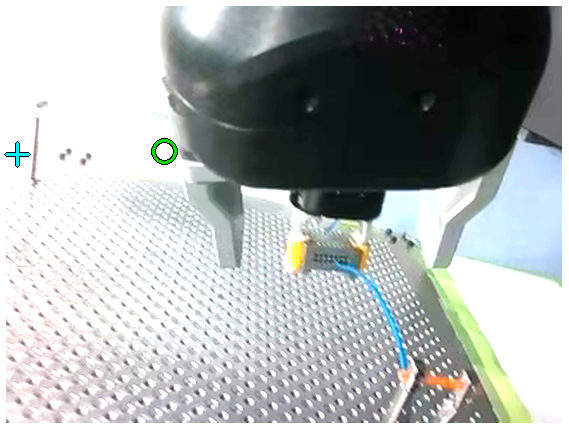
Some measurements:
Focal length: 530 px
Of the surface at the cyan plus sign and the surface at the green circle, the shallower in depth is the surface at the cyan plus sign.
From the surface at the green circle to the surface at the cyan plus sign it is 52.2 centimetres.
